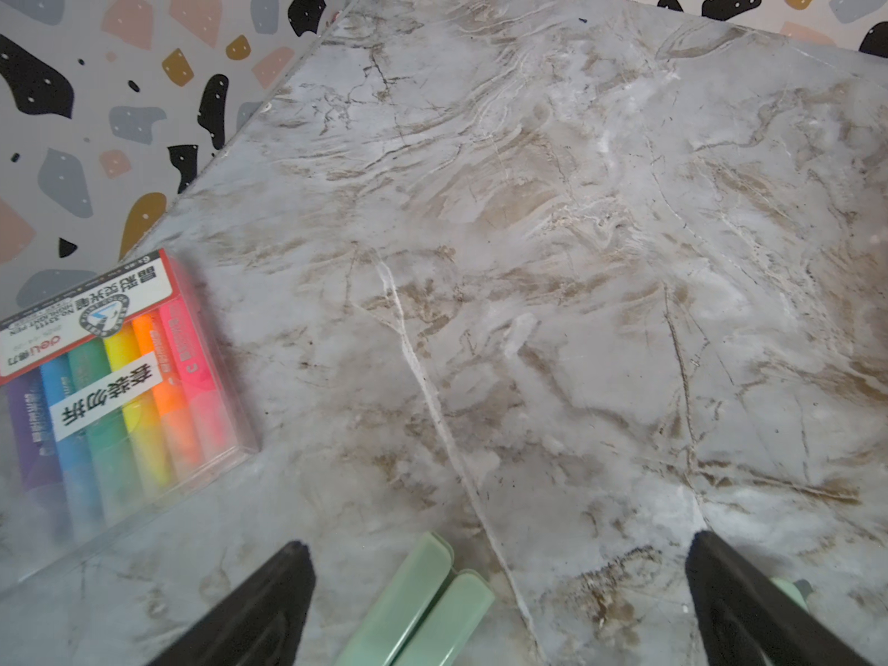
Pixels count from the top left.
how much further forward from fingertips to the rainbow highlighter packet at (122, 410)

Approx. 9.0 centimeters.

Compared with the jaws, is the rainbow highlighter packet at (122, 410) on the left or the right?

Left.

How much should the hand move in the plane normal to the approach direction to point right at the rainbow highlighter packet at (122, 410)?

18.4 centimeters left, 2.2 centimeters down.

